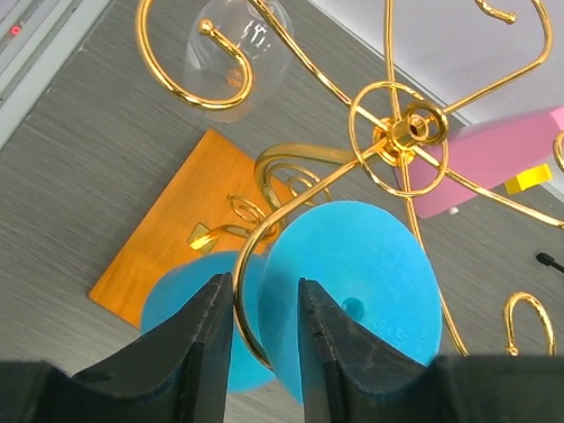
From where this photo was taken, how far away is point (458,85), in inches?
It's about 27.0 in away.
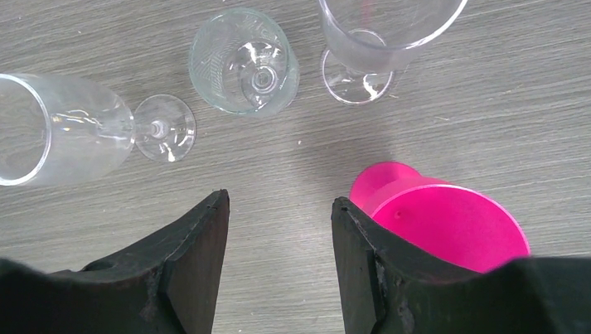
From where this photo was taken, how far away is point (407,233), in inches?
It's about 8.3 in away.
